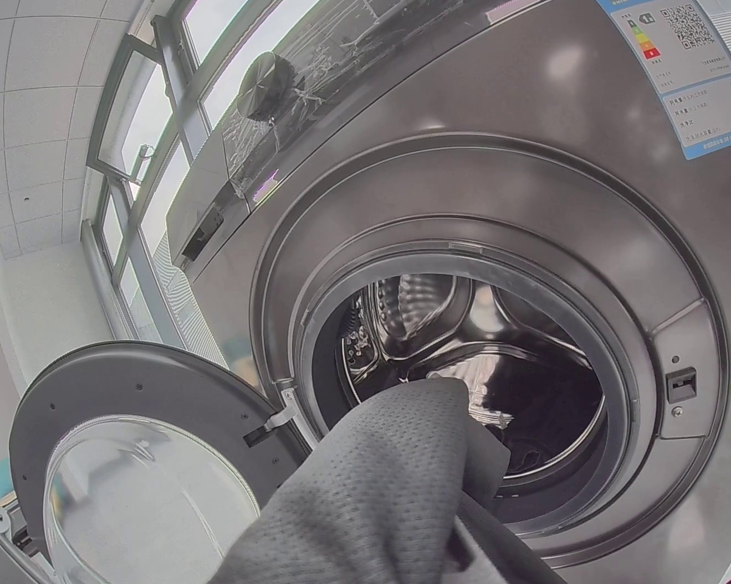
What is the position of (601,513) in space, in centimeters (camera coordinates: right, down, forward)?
(20.7, 19.4, 16.1)

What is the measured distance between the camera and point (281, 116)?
206 mm

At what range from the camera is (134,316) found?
9.192 feet

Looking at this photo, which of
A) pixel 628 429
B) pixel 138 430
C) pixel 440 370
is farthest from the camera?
pixel 440 370

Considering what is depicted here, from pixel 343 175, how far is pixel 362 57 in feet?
0.274

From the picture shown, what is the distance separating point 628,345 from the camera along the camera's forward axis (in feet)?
0.446

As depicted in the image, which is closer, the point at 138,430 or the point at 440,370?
the point at 138,430

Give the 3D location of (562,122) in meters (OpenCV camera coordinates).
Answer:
(0.104, -0.094, 0.122)

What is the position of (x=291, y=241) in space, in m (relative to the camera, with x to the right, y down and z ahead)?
(-0.066, -0.046, 0.256)

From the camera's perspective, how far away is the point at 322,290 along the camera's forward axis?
252mm

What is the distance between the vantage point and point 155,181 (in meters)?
1.806

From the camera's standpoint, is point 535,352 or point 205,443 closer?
point 205,443

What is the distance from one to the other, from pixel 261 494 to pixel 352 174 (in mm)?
358

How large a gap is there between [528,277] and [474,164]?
0.076 metres

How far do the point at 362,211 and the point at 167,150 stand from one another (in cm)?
212.5

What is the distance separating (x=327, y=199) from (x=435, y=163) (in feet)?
0.297

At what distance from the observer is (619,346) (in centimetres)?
13.7

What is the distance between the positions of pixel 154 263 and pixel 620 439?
293.5 cm

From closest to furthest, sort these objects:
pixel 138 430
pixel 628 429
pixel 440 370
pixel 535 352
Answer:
pixel 628 429, pixel 138 430, pixel 535 352, pixel 440 370

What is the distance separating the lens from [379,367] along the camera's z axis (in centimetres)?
59.3

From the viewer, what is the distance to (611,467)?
5.95 inches

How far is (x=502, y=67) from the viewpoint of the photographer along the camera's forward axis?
12.8 centimetres
